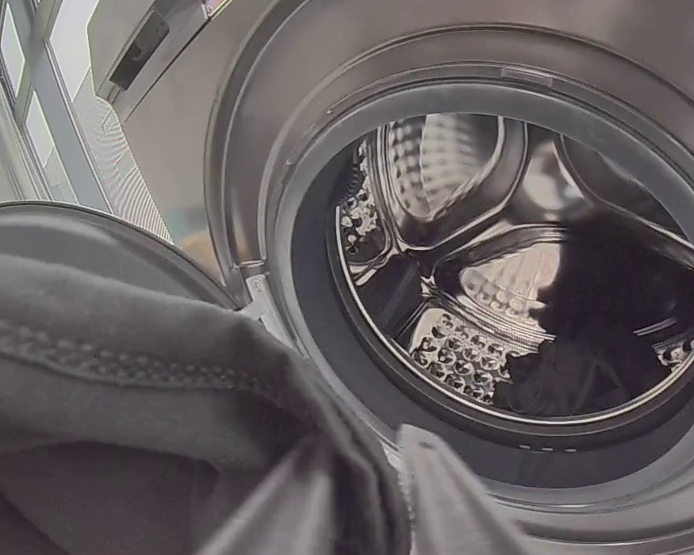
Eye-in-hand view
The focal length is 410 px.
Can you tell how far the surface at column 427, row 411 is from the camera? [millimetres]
386 mm or so.
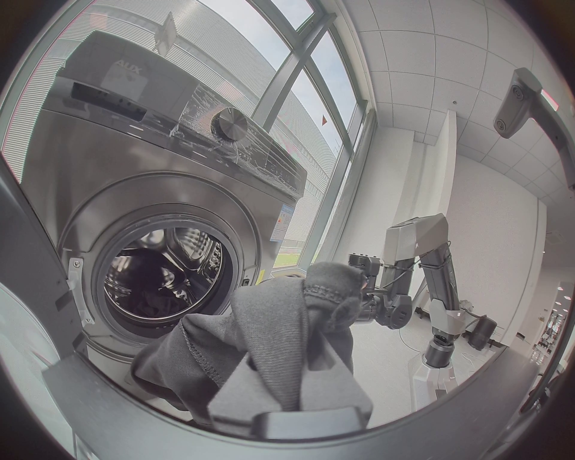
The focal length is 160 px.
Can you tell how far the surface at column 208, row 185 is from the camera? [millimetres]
247 mm or so.
